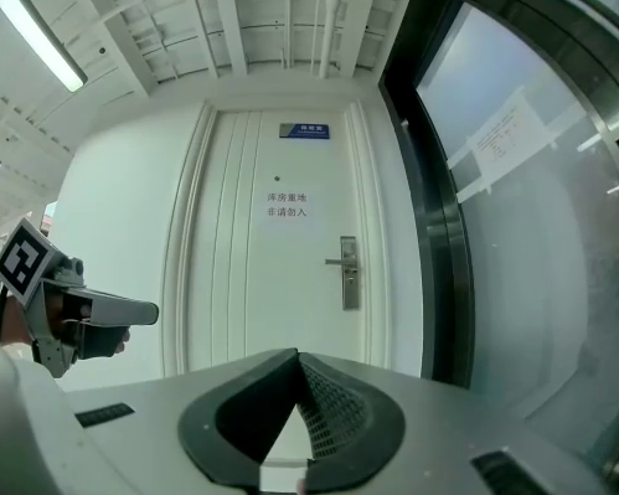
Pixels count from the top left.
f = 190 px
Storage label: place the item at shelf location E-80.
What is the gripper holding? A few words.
Nothing.
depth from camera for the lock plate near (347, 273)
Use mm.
839 millimeters
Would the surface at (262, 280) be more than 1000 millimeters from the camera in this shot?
No
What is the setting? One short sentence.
It is an indoor space facing a white door beside a dark-framed glass panel.
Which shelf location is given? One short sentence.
The shelf location is E-80.
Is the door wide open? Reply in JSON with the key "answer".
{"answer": "no"}
